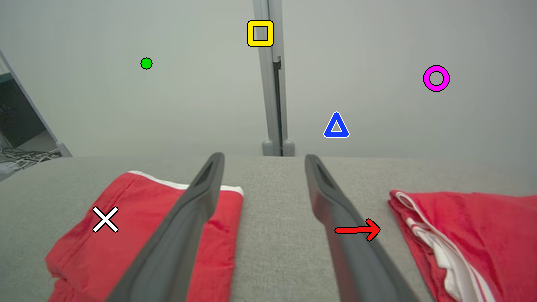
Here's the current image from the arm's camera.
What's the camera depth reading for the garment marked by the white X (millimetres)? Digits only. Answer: 212
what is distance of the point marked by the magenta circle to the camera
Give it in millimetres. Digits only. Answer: 504
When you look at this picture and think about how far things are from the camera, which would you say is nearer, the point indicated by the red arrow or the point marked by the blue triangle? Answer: point indicated by the red arrow
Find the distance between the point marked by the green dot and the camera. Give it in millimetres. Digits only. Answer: 626
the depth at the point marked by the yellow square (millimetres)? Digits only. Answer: 528
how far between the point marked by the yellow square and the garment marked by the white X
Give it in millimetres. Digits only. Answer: 509
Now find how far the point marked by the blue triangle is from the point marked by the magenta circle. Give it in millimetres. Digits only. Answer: 267
